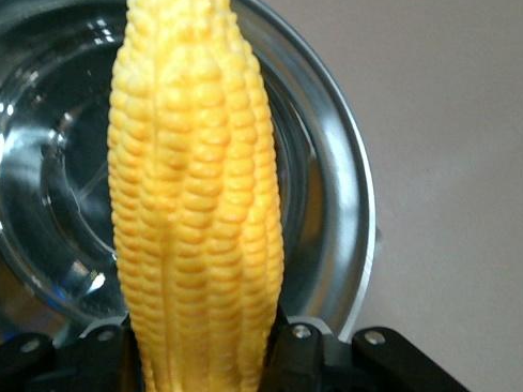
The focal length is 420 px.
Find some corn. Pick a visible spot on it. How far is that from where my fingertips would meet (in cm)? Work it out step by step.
Where the fingertips would meet: at (211, 296), depth ≈ 16.4 cm
Corn: at (191, 169), depth ≈ 9.2 cm
Ahead = object depth - fingertip depth = 9.2 - 16.4 = -7.2 cm
Right of the fingertips ≈ 0.0 cm
Down from the fingertips ≈ -5.4 cm
Distance = √(ahead² + right² + down²) = √((-7.2)² + 0.0² + (-5.4)²) = 9.0 cm
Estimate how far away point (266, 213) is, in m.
0.103
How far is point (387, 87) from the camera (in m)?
0.312
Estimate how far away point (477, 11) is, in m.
0.309
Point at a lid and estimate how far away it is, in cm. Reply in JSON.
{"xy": [4, 154], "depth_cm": 21.7}
